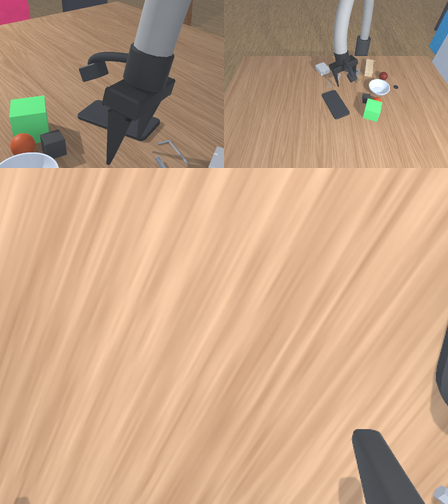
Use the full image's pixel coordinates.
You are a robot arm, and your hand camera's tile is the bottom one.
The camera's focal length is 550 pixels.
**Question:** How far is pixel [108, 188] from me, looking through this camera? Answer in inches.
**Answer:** About 4.8 in.

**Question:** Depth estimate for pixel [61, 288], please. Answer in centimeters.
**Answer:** About 13.2 cm.

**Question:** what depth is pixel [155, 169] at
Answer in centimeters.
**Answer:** About 11.9 cm.

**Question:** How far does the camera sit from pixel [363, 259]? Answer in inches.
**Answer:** About 4.8 in.

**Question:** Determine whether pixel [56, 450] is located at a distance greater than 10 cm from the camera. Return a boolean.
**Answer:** True

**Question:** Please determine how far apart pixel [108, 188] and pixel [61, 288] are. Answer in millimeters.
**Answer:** About 27 mm.

